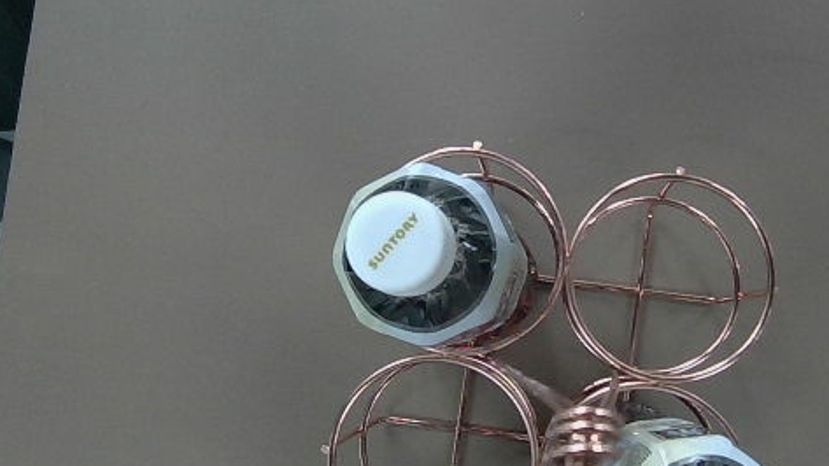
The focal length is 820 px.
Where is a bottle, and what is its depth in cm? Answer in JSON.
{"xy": [432, 263], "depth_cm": 24.4}
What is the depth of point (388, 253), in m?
0.244
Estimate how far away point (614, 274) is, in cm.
45.1
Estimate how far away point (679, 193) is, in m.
0.454
